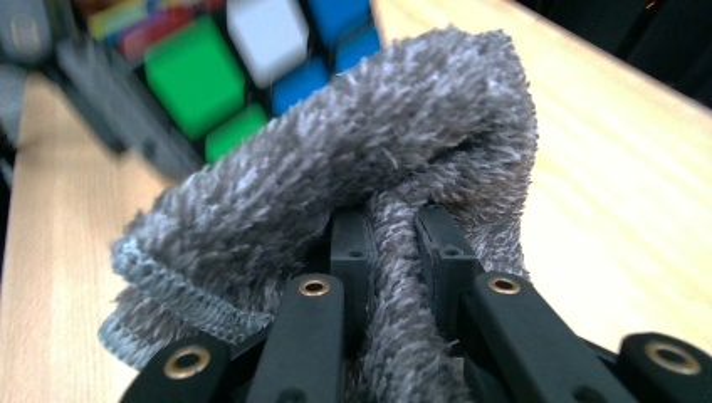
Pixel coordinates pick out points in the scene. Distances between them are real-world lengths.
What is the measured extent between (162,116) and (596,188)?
302 millimetres

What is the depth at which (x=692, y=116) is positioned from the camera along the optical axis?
0.367 metres

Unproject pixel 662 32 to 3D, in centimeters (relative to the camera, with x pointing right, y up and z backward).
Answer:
(109.3, 60.0, -129.2)

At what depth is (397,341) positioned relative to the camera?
2.95 inches

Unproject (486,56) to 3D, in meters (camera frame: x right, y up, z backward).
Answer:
(0.033, 0.037, -0.092)

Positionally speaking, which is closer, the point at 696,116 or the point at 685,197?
the point at 685,197

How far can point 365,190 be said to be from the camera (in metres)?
0.093

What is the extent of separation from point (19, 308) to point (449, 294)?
0.707 ft

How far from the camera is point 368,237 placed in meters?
0.089

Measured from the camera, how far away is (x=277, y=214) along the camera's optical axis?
0.083m

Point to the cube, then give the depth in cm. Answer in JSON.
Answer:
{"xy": [227, 57], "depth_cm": 10.9}

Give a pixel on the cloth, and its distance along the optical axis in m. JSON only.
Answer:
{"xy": [353, 193], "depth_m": 0.092}

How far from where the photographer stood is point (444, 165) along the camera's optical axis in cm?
9.5

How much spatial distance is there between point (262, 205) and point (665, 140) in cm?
40.4

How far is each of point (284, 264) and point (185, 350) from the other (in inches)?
1.38

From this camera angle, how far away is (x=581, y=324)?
0.205 m

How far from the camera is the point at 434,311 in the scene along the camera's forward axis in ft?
0.256

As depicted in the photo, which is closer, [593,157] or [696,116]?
[593,157]

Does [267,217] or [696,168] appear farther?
[696,168]
